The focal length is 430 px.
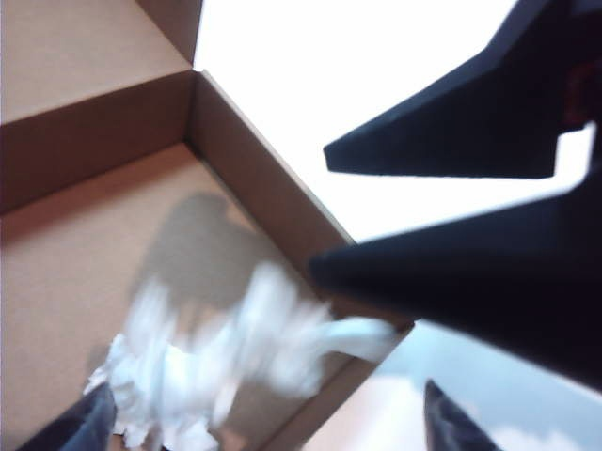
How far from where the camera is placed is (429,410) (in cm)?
9.2

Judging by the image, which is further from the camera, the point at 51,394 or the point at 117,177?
the point at 117,177

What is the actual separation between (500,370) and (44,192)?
0.305 m

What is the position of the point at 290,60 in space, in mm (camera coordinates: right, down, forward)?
(-16, -143, 369)

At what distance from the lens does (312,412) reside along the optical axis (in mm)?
205

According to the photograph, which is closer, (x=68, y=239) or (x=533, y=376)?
(x=68, y=239)

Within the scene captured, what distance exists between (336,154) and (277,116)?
0.200m

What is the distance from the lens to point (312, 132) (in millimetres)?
338

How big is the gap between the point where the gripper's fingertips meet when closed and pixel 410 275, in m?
0.043

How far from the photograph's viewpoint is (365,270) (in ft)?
0.351

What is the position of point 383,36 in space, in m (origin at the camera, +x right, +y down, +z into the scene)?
(0.075, -0.192, 0.432)

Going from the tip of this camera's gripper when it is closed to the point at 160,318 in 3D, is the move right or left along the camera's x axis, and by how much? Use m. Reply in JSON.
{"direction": "left", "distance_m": 0.071}

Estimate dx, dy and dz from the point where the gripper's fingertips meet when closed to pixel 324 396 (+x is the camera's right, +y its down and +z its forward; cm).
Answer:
(1.7, 4.9, 12.5)

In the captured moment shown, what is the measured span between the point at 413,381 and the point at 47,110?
24.9cm

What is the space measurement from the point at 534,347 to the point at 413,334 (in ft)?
0.627

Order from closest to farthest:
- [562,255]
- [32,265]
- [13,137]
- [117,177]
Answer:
[562,255]
[13,137]
[32,265]
[117,177]

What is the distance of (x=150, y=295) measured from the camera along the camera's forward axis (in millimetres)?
235

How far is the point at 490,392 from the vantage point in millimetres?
281

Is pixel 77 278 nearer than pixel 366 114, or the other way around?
pixel 77 278

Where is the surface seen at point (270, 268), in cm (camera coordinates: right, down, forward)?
(-2.4, 2.6, 26.6)

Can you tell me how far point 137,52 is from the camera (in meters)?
0.237

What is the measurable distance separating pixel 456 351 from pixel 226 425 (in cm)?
15.8

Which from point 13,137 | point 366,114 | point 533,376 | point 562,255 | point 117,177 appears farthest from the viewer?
point 366,114

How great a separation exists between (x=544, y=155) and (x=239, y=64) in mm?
265

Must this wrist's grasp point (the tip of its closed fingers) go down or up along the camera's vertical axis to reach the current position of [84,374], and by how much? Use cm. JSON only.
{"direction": "down", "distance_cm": 3.4}

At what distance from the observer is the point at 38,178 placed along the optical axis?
0.745ft

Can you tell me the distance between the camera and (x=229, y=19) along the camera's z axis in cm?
36.8
